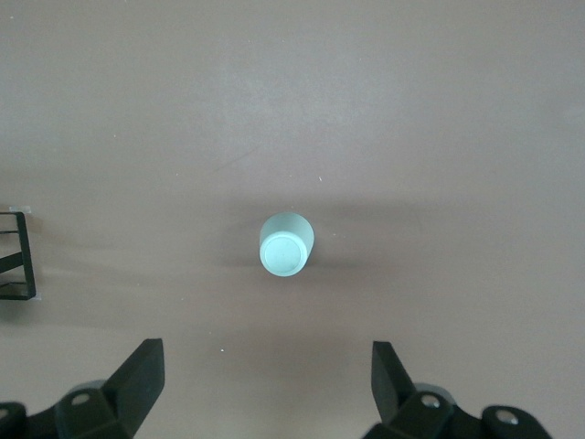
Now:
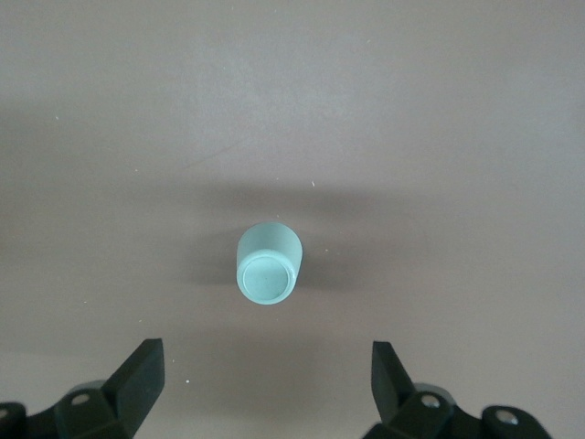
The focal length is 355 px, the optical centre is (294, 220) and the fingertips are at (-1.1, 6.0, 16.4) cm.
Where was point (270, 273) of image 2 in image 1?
[286, 250]
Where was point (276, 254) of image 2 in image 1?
[291, 235]
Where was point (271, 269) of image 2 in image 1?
[287, 247]
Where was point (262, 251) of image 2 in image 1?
[280, 233]
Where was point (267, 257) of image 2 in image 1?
[283, 237]
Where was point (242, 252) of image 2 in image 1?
[263, 235]
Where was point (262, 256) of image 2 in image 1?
[280, 236]
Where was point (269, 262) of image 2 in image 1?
[285, 241]
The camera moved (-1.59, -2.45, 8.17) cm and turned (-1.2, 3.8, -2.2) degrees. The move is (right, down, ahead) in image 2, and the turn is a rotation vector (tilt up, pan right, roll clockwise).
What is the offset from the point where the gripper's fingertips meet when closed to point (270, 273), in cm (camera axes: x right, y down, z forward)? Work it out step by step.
In image 1: (286, 250)
Lens distortion: small
Without the rotation = (286, 250) rotated by (1.2, -3.8, 2.2) degrees = (261, 242)
Parallax in y = 242 - 273 = -31 px
Pixels from centre = 242 - 220 = 22 px
Depth = (focal length * move down - pixels from centre * move ahead) / parallax = (355 * (-2.45) - 22 * 8.17) / (-31) = (-869.75 - 179.74) / (-31) = -1049.49 / (-31) = 33.9 cm
Right of the camera = (x - centre x) * depth / focal length = (270 - 294) * 33.9 / 355 = -2.3 cm
Down from the camera = (y - centre y) * depth / focal length = (273 - 220) * 33.9 / 355 = 5.1 cm
From the fingertips = (right, down, depth) - fingertips = (-2.3, 5.1, 33.9) - (-1.1, 6.0, 16.4) = (-1.2, -0.9, 17.5) cm
Would the fingertips close on that exact spot? no
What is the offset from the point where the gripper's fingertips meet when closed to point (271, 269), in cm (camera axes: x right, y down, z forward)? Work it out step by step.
In image 1: (287, 247)
Lens distortion: small
Without the rotation = (287, 247) rotated by (1.2, -3.8, 2.2) degrees = (263, 239)
Parallax in y = 239 - 269 = -30 px
Pixels from centre = 239 - 220 = 19 px
Depth = (focal length * move down - pixels from centre * move ahead) / parallax = (355 * (-2.45) - 19 * 8.17) / (-30) = (-869.75 - 155.23) / (-30) = -1024.98 / (-30) = 34.2 cm
Right of the camera = (x - centre x) * depth / focal length = (271 - 294) * 34.2 / 355 = -2.2 cm
Down from the camera = (y - centre y) * depth / focal length = (269 - 220) * 34.2 / 355 = 4.7 cm
From the fingertips = (right, down, depth) - fingertips = (-2.2, 4.7, 34.2) - (-1.1, 6.0, 16.4) = (-1.1, -1.3, 17.8) cm
Would the fingertips close on that exact spot? no
